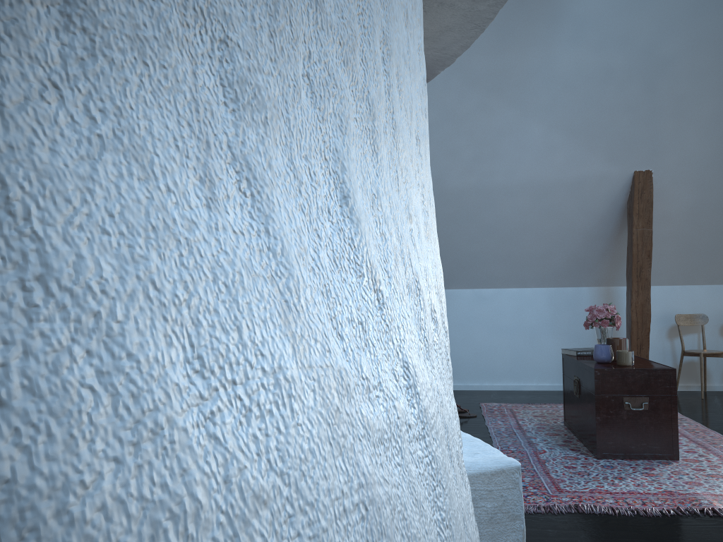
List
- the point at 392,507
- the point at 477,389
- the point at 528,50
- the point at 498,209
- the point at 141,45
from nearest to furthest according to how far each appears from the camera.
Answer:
1. the point at 141,45
2. the point at 392,507
3. the point at 528,50
4. the point at 498,209
5. the point at 477,389

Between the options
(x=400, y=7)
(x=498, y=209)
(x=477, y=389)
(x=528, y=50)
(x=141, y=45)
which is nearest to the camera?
(x=141, y=45)

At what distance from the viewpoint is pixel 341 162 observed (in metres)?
0.31

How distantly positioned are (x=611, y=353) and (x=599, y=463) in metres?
0.66

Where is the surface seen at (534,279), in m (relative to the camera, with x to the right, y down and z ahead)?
(1.60, 0.07, 5.78)

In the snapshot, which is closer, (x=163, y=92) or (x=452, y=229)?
(x=163, y=92)

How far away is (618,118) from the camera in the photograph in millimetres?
4749

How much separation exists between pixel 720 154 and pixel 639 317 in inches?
55.6

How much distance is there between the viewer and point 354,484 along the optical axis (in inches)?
8.3

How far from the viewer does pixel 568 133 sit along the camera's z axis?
4.86 metres

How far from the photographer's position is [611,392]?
3395 millimetres

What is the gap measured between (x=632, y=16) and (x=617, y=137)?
2.98ft

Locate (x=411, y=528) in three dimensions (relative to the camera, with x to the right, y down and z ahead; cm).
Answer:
(2, 11, 26)

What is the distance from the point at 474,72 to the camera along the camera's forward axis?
4.62 m

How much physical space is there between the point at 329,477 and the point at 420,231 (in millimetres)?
290

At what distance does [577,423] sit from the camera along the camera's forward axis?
3860mm

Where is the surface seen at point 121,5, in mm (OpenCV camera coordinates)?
(-69, -77, 181)

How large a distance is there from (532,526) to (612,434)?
1.19 metres

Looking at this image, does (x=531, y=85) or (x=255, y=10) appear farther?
(x=531, y=85)

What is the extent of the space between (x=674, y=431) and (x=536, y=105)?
2554 mm

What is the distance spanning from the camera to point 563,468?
3211 millimetres

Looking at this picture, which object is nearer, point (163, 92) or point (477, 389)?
point (163, 92)

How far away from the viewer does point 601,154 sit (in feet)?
16.2
